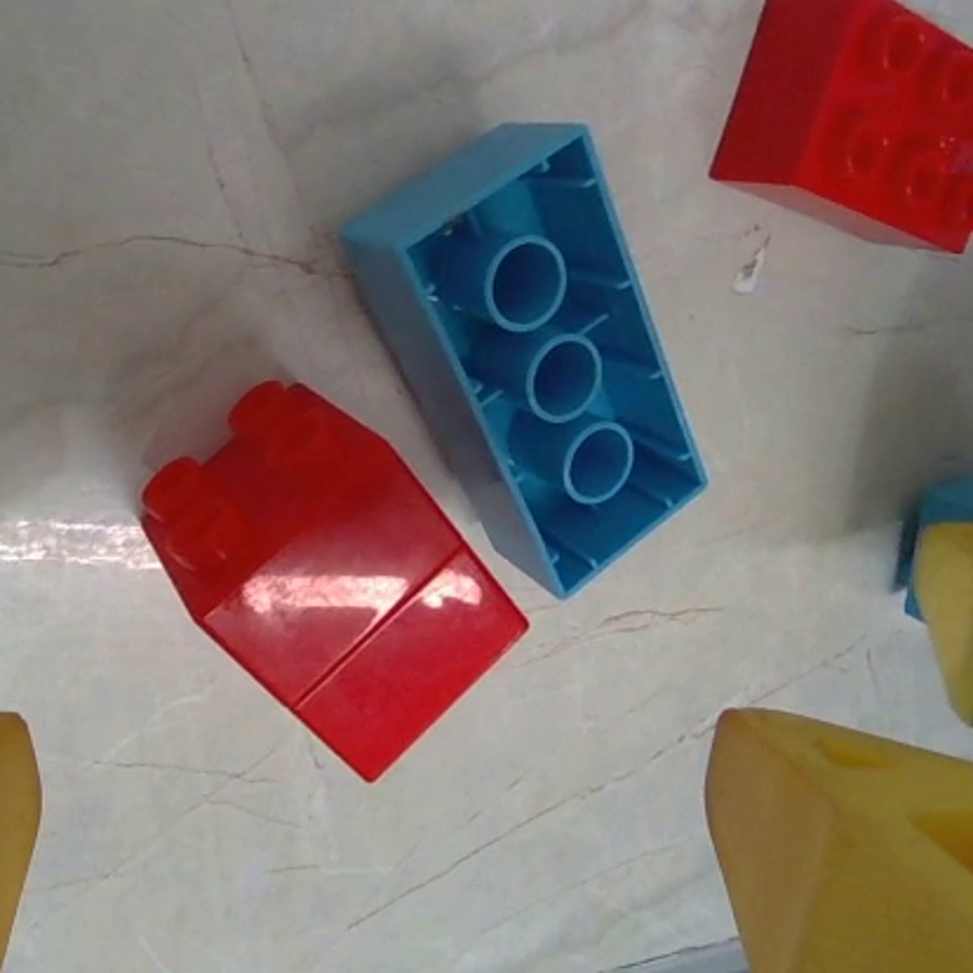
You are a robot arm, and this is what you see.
In the photo, the upturned long blue brick at [527, 351] appears, relative to the red brick at [327, 593], more to the right.
Sliding the red brick at [327, 593] over to the upturned long blue brick at [527, 351] would move it in the image in this vertical direction: up.
